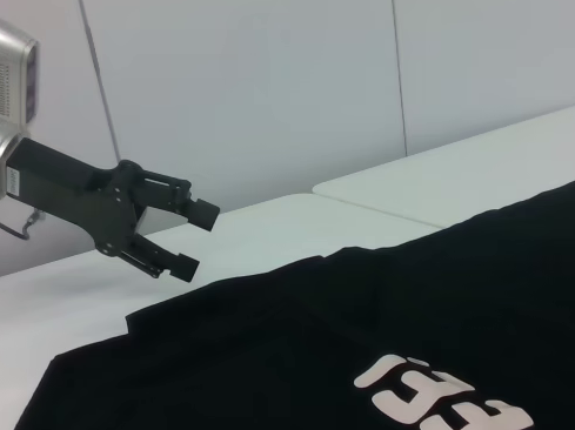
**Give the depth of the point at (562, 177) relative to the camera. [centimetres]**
Depth: 76.3 cm.

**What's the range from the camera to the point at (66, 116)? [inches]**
30.7 in from the camera.

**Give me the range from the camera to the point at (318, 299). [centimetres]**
It's roughly 52.1 cm from the lens.

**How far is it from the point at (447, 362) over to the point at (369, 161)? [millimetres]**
I get 565 mm.

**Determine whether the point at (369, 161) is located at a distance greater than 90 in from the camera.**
No.

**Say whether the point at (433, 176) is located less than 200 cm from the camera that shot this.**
Yes.

